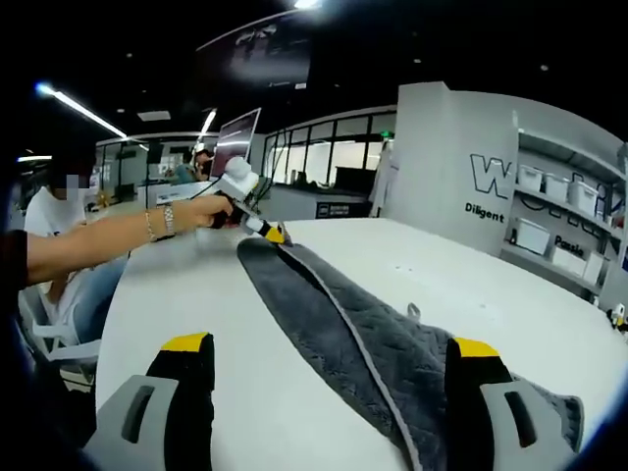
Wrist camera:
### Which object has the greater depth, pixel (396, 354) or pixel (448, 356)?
Pixel (396, 354).

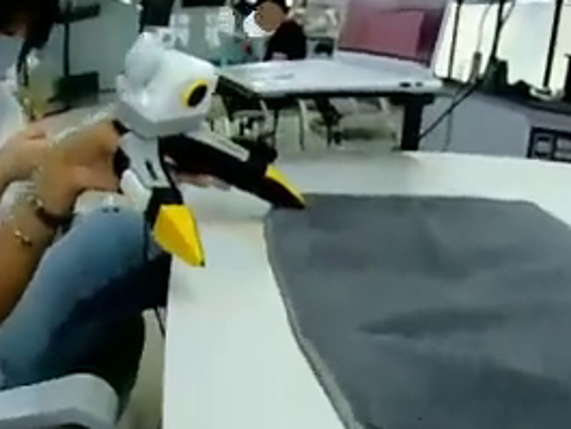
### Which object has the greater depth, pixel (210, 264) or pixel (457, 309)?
Pixel (210, 264).

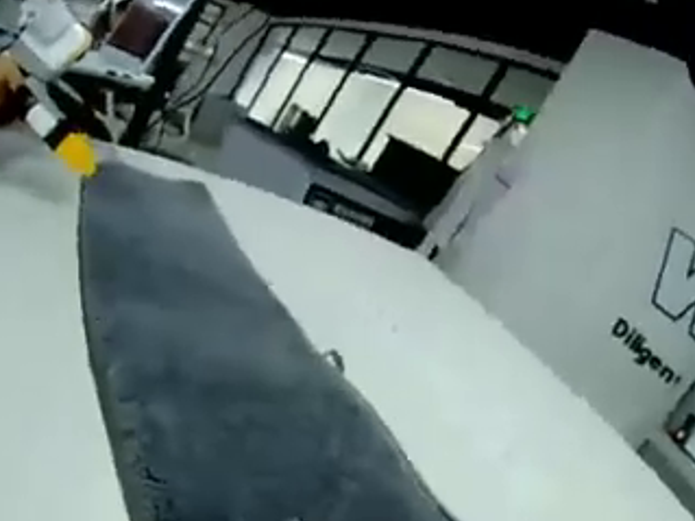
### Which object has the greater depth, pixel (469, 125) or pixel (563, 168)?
Pixel (469, 125).

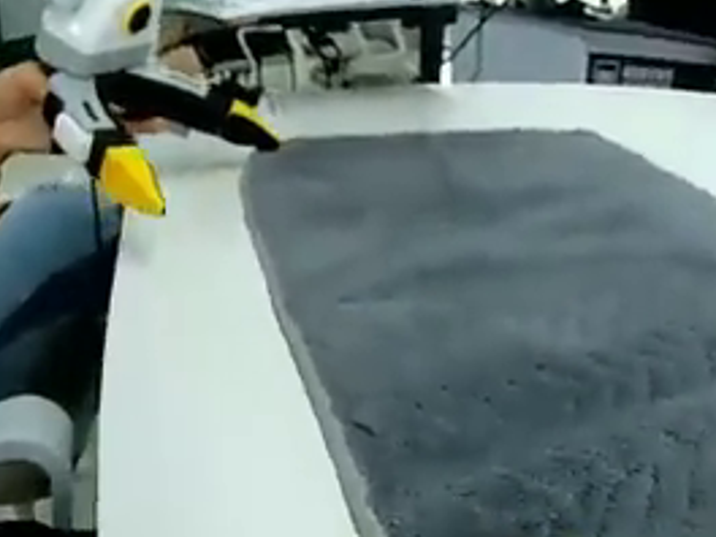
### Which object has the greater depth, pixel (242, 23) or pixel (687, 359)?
Pixel (242, 23).

